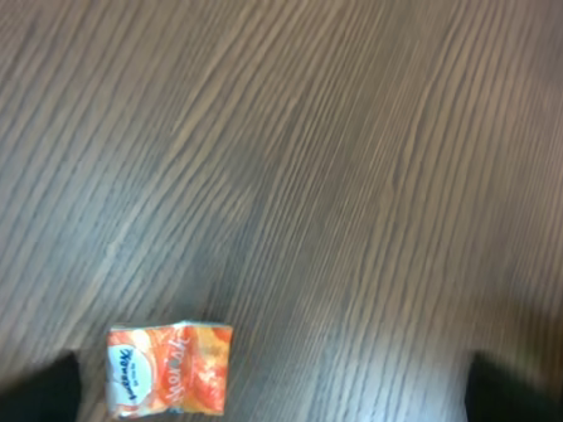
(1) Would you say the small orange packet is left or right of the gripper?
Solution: Left
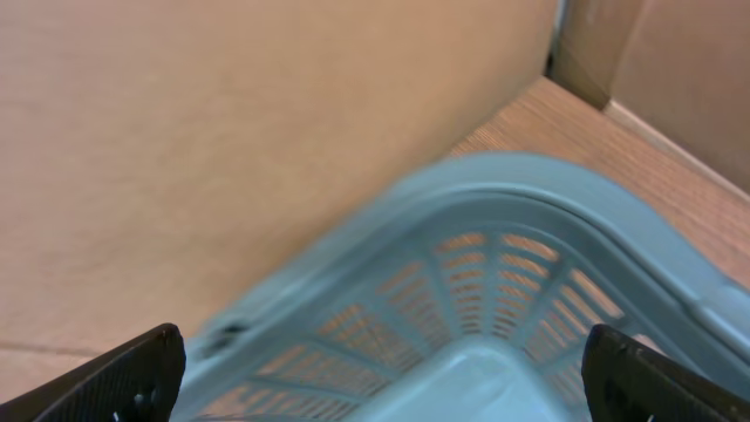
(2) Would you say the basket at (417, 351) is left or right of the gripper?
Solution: Right
